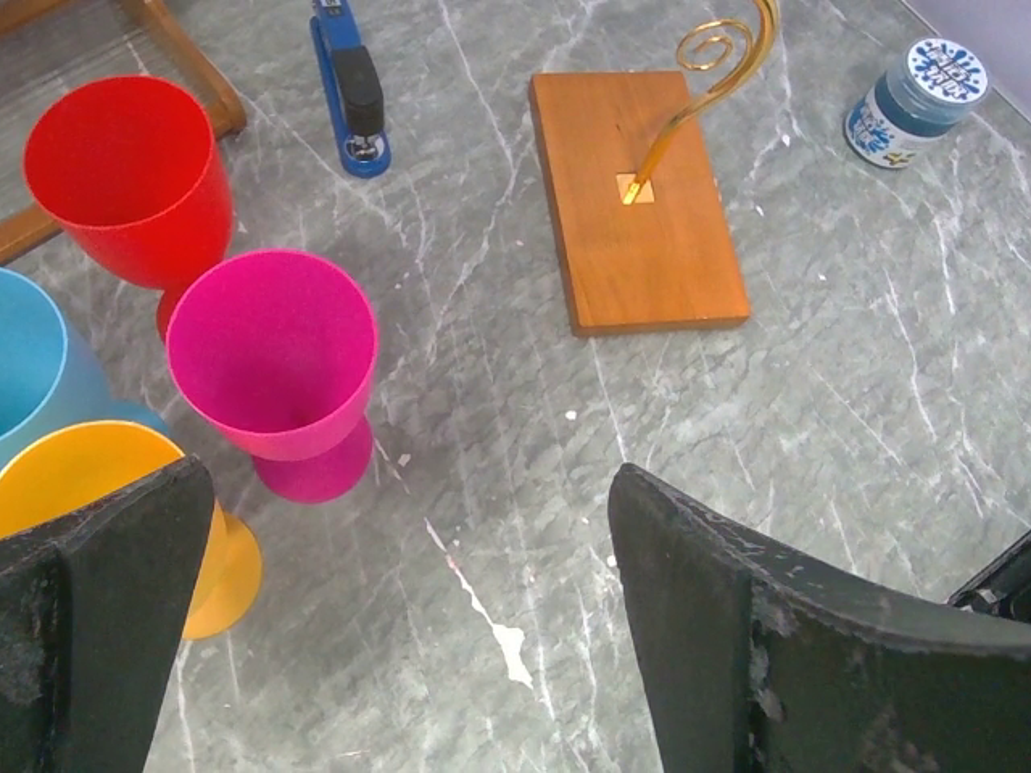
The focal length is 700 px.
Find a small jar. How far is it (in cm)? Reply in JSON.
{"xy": [928, 92], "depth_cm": 48.2}
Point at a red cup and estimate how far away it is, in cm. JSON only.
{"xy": [128, 177], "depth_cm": 36.1}
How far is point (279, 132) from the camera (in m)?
0.514
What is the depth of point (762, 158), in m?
0.538
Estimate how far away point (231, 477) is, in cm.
42.6
